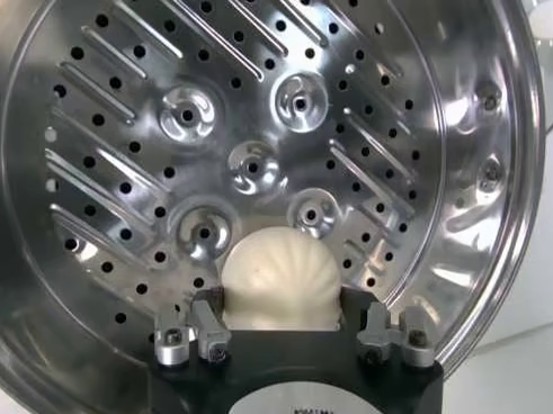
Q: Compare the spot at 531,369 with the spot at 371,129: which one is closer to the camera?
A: The spot at 371,129
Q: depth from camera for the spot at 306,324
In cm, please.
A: Roughly 22.9 centimeters
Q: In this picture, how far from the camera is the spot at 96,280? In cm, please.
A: Roughly 22.1 centimeters
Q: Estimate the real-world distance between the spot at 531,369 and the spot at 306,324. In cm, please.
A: Roughly 47.4 centimeters
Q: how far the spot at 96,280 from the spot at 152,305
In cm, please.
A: Roughly 3.7 centimeters
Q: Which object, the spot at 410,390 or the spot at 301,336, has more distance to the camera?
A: The spot at 301,336
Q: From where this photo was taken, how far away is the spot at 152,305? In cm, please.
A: Roughly 23.2 centimeters
